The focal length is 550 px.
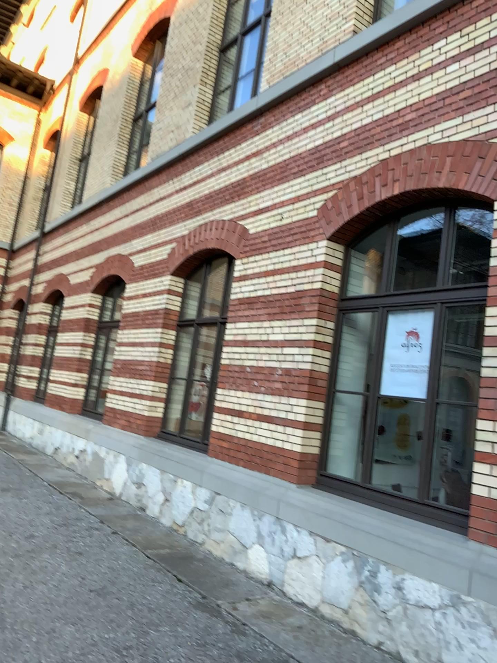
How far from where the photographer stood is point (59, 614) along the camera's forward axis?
3.69 meters

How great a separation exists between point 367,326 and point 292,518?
1.80 m

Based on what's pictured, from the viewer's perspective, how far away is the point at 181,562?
16.4 ft

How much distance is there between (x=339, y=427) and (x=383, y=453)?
0.46m

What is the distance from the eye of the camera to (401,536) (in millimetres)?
3865

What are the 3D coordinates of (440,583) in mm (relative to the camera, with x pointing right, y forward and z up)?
(1248, 3557, -1674)

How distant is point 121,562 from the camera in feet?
15.9

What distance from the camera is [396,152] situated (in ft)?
15.5

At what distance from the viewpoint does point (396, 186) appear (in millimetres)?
4668

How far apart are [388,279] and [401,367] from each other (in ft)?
2.68

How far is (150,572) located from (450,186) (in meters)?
4.02

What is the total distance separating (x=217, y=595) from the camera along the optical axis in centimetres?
432

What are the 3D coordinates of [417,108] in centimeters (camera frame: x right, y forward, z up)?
(142, 462, 181)

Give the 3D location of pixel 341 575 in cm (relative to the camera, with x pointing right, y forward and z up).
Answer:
(72, 418, -191)

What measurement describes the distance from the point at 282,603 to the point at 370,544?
881mm

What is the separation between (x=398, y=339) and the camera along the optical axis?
4727mm

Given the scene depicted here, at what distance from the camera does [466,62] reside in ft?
14.0
